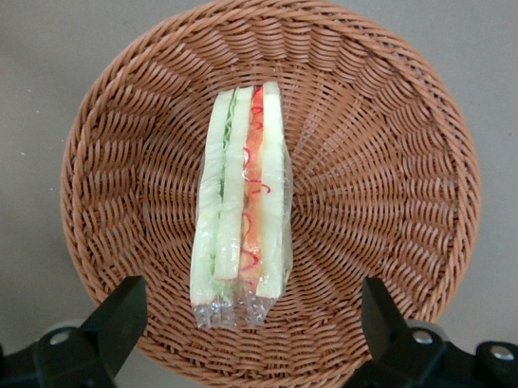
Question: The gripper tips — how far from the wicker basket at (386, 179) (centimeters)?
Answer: 16.5 cm

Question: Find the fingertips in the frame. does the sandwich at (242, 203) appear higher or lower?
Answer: higher

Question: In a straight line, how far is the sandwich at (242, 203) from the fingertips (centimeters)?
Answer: 5.5 cm

